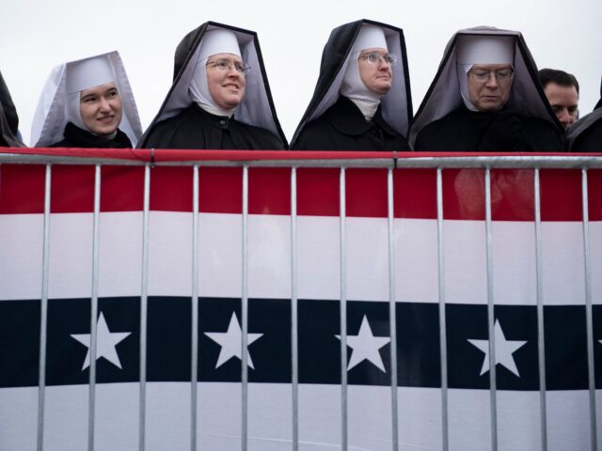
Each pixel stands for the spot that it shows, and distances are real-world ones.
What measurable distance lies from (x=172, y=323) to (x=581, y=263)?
5.56 feet

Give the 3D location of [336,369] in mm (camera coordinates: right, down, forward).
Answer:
(142, 583, 3070)

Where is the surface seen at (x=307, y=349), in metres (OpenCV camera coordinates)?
(0.02, 0.50, 3.07)

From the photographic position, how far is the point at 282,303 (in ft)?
10.1

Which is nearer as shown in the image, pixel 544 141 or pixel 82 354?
pixel 82 354

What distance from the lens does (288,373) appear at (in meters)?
3.07

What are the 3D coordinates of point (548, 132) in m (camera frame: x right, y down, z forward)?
(1.54, -0.58, 4.71)

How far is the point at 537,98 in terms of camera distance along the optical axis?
4711mm

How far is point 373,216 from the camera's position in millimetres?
3137

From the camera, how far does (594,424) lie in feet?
10.0

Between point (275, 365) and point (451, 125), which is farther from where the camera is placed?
point (451, 125)

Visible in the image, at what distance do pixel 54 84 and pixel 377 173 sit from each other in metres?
2.66

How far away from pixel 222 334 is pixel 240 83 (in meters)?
2.20

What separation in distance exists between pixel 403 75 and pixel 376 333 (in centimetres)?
240

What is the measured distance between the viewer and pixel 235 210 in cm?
311

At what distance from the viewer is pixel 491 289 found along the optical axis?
3088 millimetres

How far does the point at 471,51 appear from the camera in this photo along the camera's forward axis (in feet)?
16.0

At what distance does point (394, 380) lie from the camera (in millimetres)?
3043

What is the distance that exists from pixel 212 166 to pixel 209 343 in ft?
2.35

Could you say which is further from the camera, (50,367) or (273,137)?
(273,137)

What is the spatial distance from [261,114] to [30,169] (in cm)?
218
